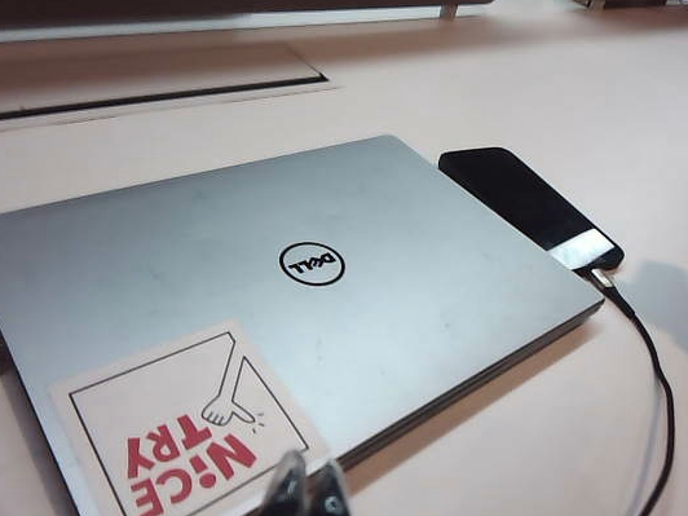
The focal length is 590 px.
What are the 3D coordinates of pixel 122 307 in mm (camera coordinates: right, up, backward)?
(-114, -25, -308)

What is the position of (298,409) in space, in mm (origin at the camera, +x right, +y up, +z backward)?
(-22, -71, -278)

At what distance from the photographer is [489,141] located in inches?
22.85

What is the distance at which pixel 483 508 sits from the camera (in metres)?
0.28

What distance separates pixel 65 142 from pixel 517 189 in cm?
36.0

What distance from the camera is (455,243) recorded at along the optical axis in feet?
1.32

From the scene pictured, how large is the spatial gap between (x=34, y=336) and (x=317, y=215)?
185mm

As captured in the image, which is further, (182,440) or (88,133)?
(88,133)

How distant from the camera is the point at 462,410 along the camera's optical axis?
1.043ft

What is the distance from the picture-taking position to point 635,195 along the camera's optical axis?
21.50 inches

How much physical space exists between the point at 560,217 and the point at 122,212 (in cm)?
32.8

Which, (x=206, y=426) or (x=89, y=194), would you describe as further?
(x=89, y=194)

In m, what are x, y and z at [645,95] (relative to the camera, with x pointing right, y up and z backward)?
(0.403, 0.218, -0.771)

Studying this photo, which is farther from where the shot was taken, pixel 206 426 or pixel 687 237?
pixel 687 237

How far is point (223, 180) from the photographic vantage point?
41.2 centimetres

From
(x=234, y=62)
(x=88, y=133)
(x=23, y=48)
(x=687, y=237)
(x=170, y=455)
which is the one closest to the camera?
(x=170, y=455)

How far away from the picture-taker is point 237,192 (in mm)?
405

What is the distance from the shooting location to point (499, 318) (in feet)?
1.15

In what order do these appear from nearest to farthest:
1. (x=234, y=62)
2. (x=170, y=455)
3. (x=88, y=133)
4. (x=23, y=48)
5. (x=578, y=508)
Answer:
1. (x=170, y=455)
2. (x=578, y=508)
3. (x=88, y=133)
4. (x=23, y=48)
5. (x=234, y=62)

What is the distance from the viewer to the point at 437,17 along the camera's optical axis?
0.87m

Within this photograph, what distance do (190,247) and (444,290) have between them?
15.6 cm

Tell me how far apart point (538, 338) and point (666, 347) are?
109 mm

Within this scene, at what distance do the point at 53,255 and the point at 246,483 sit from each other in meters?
0.17
